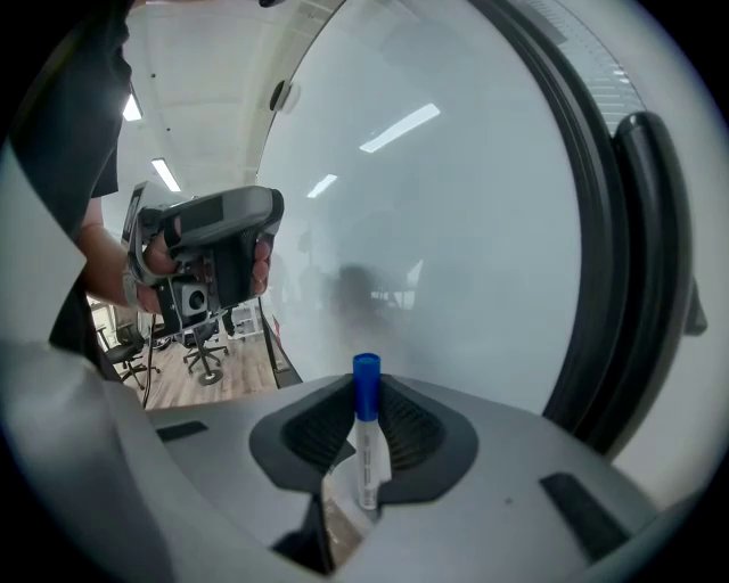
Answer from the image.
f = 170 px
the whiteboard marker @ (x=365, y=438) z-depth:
4.0 inches
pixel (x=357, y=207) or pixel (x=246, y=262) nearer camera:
pixel (x=246, y=262)
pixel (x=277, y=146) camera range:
15.6 inches
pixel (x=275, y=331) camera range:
23.9 inches
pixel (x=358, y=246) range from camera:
6.2 inches
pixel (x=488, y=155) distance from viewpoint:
2.3 inches
